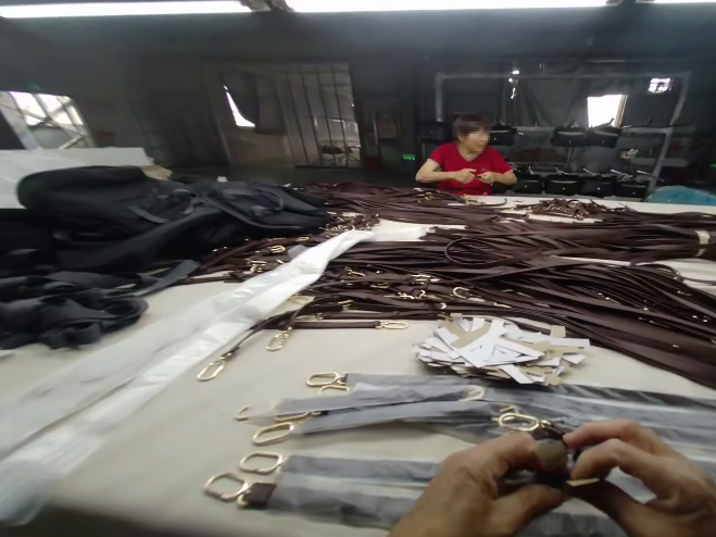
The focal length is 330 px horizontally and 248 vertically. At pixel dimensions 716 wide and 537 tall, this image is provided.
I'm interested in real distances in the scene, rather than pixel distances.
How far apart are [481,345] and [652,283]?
0.418 m

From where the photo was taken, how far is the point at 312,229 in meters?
1.123

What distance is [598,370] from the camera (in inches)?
16.34

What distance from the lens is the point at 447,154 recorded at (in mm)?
1882

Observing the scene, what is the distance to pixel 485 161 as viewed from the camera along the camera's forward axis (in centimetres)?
187.7

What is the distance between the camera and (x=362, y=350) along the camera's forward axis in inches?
22.36

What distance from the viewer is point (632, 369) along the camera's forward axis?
0.401 metres

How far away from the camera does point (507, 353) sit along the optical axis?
46.9 cm

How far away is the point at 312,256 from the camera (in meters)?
0.900

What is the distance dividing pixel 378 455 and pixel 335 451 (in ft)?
0.163

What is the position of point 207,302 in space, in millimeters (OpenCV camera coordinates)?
(-268, 85, 781)

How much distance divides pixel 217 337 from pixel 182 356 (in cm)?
6.1

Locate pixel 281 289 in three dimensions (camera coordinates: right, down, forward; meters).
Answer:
(-0.143, 0.057, 0.787)

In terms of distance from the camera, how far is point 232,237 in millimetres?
1111

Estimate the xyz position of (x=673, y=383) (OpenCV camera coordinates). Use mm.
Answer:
(427, 218, 361)
